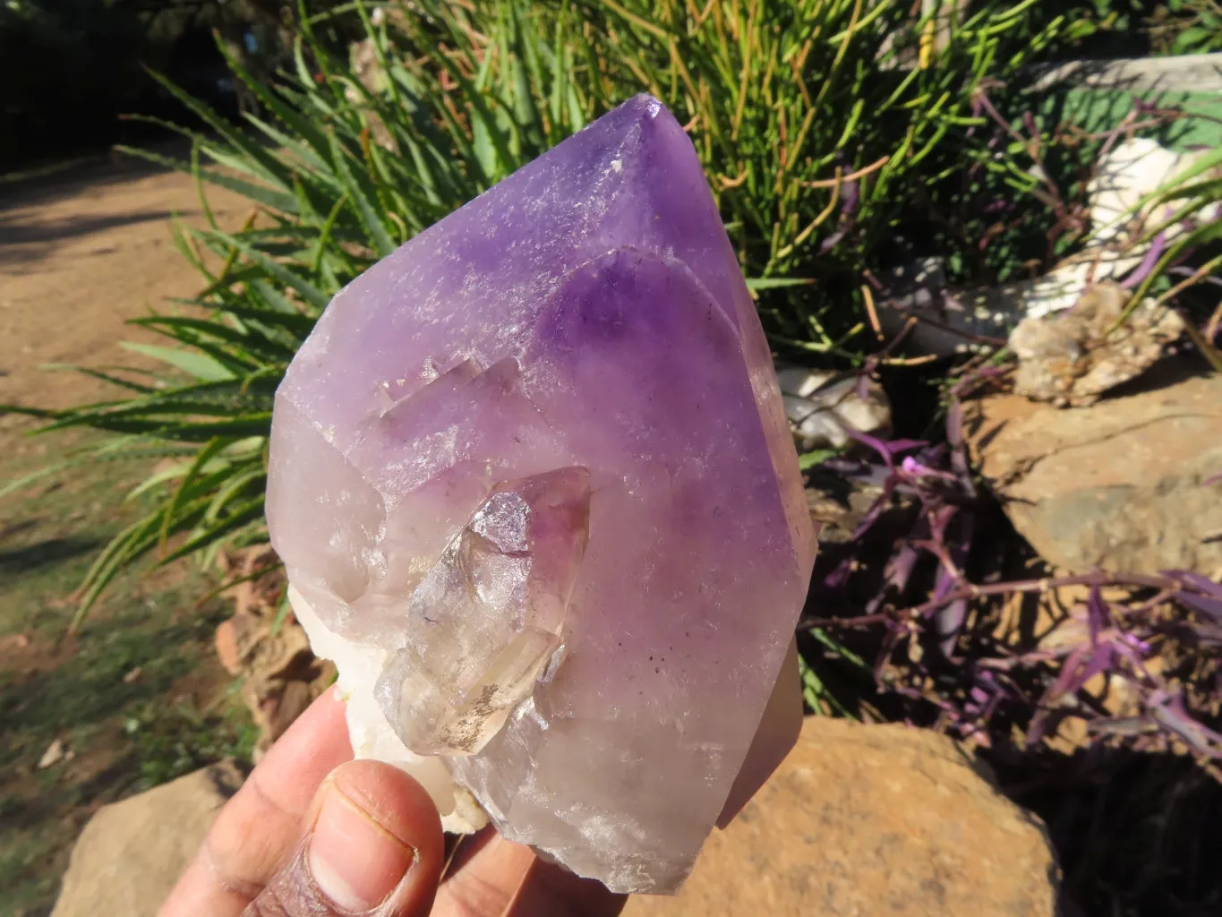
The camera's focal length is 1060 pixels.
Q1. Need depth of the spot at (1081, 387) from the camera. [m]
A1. 0.554

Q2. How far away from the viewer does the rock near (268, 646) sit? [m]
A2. 0.620

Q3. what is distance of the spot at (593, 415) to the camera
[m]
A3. 0.276

